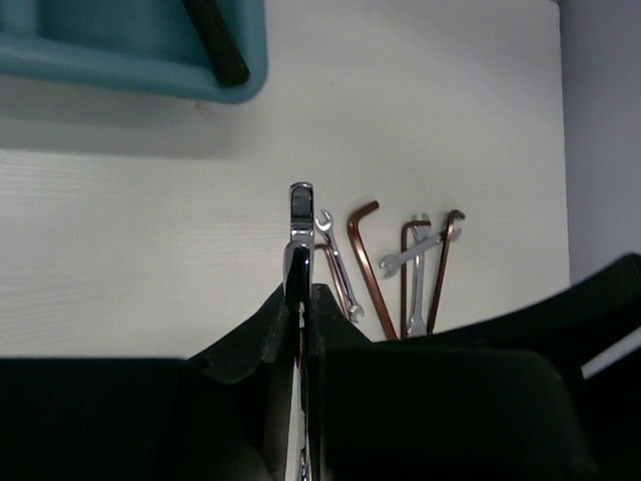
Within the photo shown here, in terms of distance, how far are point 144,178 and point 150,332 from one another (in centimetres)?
11.8

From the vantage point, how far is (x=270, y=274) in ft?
1.173

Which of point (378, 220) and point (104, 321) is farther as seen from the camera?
point (378, 220)

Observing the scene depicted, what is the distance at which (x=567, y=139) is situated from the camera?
0.697m

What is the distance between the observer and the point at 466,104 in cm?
51.3

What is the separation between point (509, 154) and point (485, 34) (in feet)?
0.558

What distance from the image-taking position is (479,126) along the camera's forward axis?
1.729 ft

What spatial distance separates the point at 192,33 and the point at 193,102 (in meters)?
0.051

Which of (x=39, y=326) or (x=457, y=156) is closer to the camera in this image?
(x=39, y=326)

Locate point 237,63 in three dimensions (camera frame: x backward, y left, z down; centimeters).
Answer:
(-23.1, 4.7, -10.9)

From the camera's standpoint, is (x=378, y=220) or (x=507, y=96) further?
(x=507, y=96)

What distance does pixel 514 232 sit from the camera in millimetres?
570

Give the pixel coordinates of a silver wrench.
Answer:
(299, 226)

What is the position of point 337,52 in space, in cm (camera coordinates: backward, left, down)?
(-40.0, -2.1, -20.0)

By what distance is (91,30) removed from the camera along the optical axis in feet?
0.867

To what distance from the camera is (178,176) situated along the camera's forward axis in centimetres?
31.4

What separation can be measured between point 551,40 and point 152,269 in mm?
713

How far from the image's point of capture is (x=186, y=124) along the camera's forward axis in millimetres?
318
